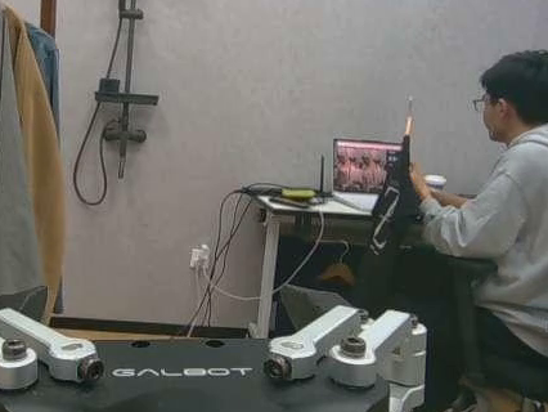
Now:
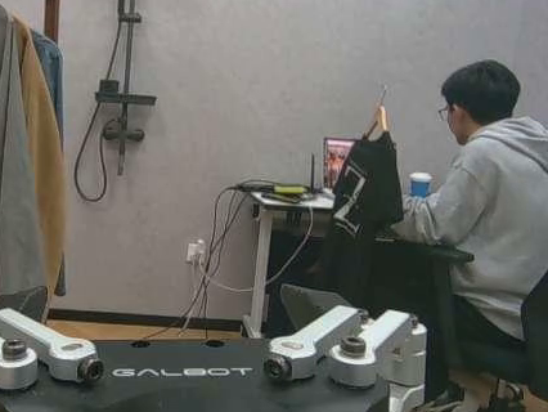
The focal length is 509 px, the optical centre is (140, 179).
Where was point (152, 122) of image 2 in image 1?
[154, 123]
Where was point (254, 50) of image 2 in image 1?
[260, 48]
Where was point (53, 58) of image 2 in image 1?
[49, 52]
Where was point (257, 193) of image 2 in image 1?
[265, 197]
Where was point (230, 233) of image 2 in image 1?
[236, 239]
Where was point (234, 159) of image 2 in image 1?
[240, 161]
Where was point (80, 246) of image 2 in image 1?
[79, 252]
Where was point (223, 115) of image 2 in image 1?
[228, 115]
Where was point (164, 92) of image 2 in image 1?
[166, 91]
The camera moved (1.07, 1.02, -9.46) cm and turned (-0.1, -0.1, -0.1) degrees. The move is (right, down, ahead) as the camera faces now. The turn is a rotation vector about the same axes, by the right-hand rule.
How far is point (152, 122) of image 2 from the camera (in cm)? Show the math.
In image 1: (154, 123)
Lens distortion: small
Corrected for the turn = (154, 123) rotated by (0.1, 0.1, 0.1) degrees = (155, 122)
Disparity in x = 155 - 152 = 3 px, too small to triangulate
Depth: about 241.5 cm
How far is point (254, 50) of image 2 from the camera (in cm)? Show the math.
In image 1: (260, 48)
Lens distortion: small
Corrected for the turn = (260, 48) rotated by (0.1, 0.1, 0.1) degrees = (261, 47)
Disparity in x = 261 - 254 = 7 px, too small to triangulate
Depth: about 237.2 cm
